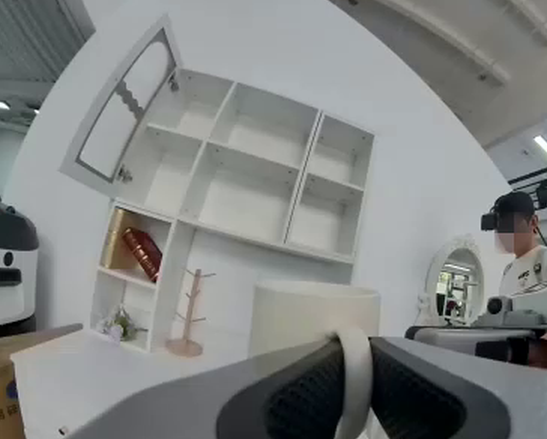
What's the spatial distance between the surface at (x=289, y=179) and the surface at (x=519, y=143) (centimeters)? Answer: 554.7
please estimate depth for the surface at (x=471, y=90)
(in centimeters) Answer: 316.6
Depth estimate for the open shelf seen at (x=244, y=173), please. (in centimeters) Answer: 114.0
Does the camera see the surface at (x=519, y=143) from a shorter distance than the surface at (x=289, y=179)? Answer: No
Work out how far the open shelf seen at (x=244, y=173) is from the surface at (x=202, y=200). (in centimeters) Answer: 23.5
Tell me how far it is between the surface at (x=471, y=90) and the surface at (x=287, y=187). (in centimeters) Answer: 505.6
